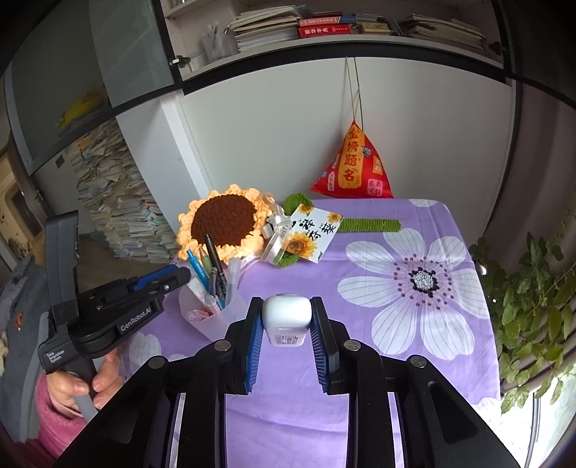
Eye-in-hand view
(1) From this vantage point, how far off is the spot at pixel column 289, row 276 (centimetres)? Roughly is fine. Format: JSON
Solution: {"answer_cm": 35}
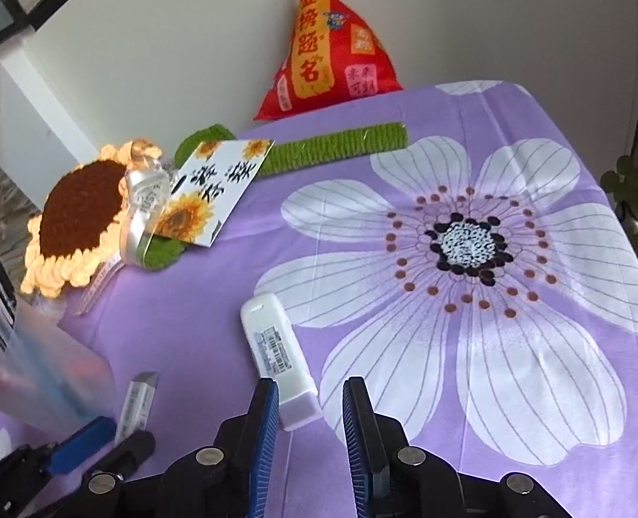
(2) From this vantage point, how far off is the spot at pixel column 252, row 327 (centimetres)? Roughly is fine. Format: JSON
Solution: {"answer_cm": 19}
